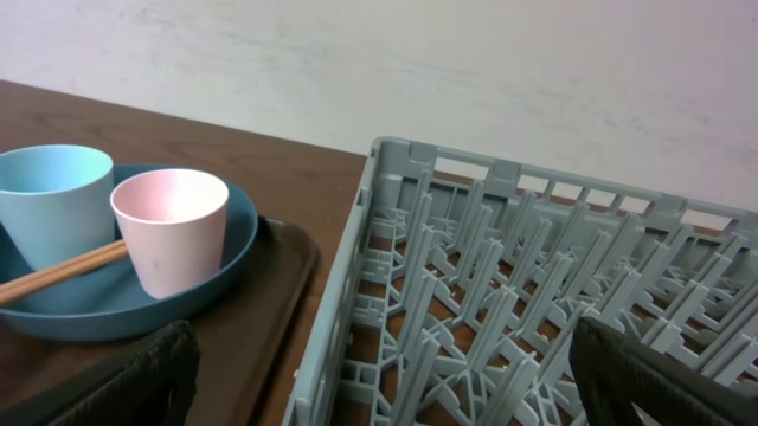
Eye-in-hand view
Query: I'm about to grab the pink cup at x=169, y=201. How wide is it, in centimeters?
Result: Approximately 6.9 cm.
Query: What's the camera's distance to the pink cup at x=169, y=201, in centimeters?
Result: I'd estimate 30.6 cm.
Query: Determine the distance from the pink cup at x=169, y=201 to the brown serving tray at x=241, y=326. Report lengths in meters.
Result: roughly 0.114 m
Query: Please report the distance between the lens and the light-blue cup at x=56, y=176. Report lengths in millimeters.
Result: That's 299 mm.
